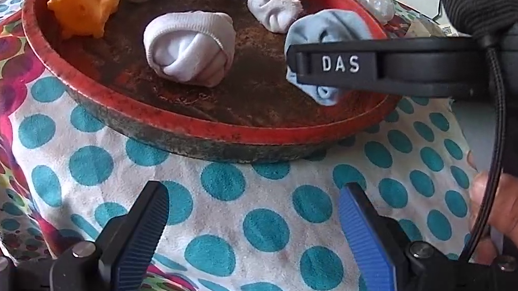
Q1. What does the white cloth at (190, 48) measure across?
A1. approx. 5.7 cm

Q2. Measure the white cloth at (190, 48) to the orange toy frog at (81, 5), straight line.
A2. approx. 9.1 cm

